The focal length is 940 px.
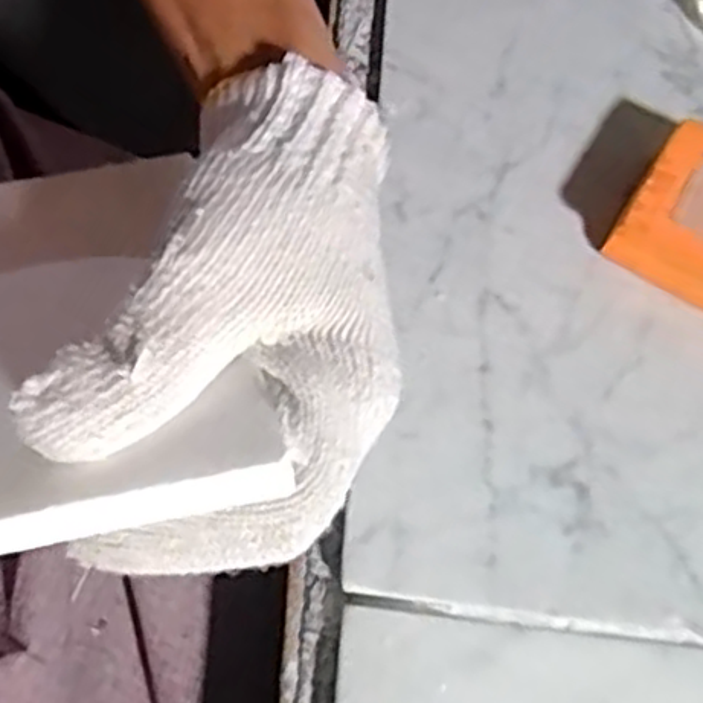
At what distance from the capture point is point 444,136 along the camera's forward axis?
40.2 centimetres

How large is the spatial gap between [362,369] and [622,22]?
281 mm

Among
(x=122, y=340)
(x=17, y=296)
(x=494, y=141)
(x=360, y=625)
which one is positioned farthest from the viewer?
(x=494, y=141)

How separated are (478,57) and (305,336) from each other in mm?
238

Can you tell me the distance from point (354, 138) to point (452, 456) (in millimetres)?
149

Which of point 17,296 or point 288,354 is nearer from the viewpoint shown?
point 288,354

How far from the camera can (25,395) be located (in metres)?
0.192

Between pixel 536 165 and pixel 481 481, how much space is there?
134 mm

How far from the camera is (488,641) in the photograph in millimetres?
336

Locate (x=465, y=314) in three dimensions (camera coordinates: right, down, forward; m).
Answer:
(0.043, -0.015, 0.374)

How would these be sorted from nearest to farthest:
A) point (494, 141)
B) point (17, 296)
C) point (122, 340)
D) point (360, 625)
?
point (122, 340), point (17, 296), point (360, 625), point (494, 141)

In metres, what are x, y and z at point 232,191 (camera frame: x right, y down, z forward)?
(-0.029, -0.038, 0.220)

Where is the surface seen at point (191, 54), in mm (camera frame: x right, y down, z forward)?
(-48, -90, 274)

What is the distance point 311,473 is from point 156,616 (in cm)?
21.3

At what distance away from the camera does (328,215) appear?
0.228m

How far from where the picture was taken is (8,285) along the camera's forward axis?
25.2cm

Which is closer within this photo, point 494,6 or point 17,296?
point 17,296

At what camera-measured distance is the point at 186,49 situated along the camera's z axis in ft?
0.903

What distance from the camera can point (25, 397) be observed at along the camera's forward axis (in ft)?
0.629

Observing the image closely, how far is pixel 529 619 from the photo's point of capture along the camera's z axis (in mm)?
339

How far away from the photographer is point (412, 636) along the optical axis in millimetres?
335

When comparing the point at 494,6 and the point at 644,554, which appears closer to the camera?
the point at 644,554

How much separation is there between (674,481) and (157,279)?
0.223 metres
